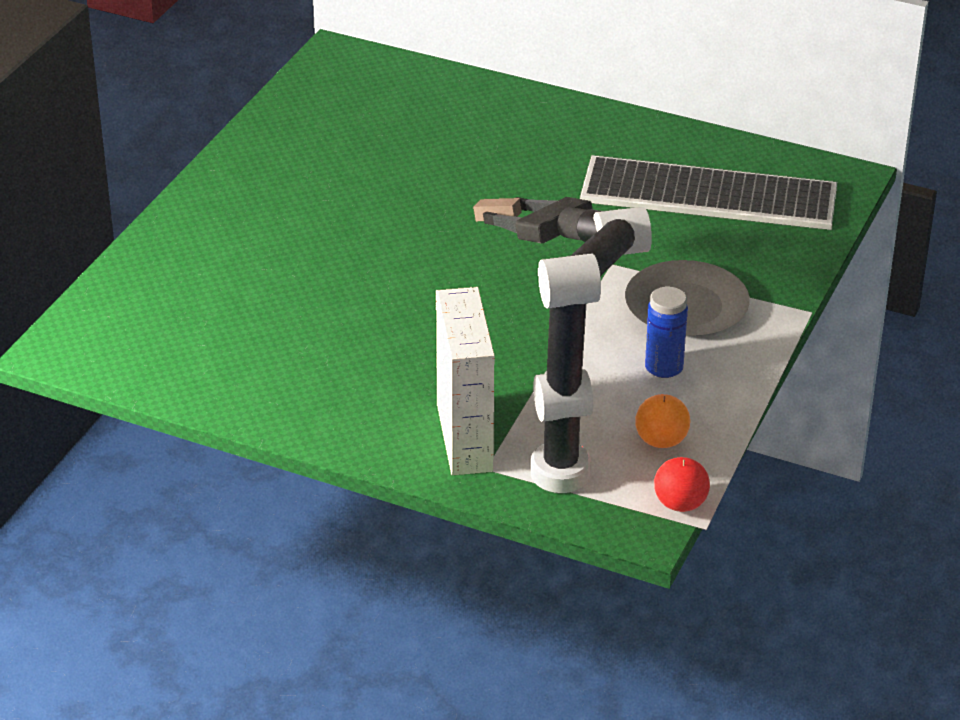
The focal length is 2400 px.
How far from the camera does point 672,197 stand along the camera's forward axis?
4.14 m

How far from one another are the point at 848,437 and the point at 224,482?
4.001 ft

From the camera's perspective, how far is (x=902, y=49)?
13.459 feet

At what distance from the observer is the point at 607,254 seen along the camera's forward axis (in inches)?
135.94

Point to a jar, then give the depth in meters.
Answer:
[666, 332], 3.716 meters

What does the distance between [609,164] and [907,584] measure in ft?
3.24

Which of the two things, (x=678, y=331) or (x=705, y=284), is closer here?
(x=678, y=331)

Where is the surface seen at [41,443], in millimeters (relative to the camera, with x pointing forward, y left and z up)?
(4646, 850, -162)

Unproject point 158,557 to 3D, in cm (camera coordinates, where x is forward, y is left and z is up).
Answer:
(452.7, 60.7, -37.3)

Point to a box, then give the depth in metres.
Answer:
[465,380], 3.486 metres

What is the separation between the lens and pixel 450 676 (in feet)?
14.07

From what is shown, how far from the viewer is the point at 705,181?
417.9 centimetres

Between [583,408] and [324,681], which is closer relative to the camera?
[583,408]

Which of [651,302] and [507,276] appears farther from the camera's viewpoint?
[507,276]

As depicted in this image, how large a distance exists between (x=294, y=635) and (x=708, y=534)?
0.82 meters

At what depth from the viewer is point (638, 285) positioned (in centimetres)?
394.6

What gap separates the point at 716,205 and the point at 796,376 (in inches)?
23.90

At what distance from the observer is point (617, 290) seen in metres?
3.96

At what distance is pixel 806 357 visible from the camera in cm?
457.9
